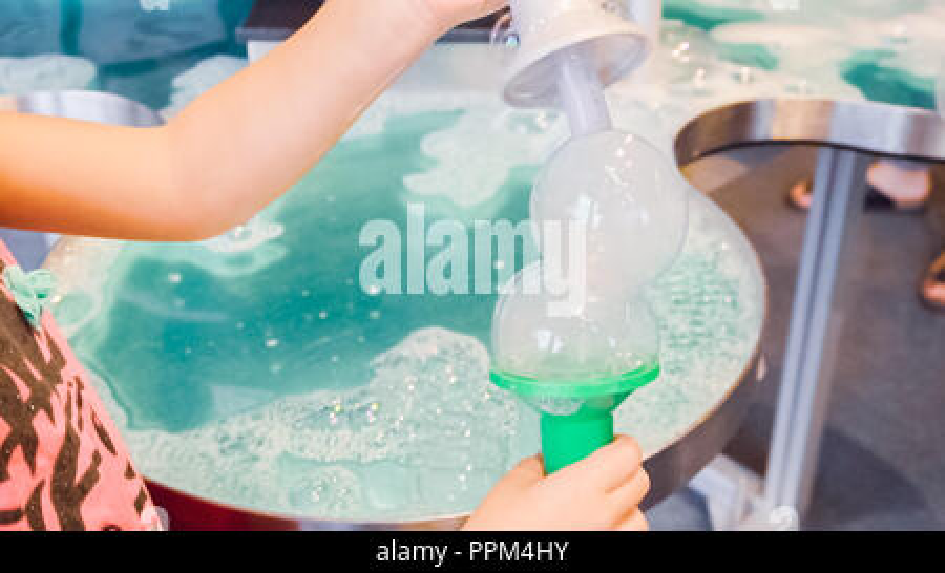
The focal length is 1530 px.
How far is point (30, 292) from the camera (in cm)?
75.1
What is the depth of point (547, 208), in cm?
71.0
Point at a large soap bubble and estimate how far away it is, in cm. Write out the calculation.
Position in the image: (570, 334)
Endpoints: (494, 326), (658, 345)
Apparent span = √((658 - 494)² + (345 - 326)²) = 165 px
Actual span ≈ 7.5 cm
Depth = focal length · actual span / apparent span = 1530 · 7.5 / 165 = 69.5 cm
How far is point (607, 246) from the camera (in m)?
0.70
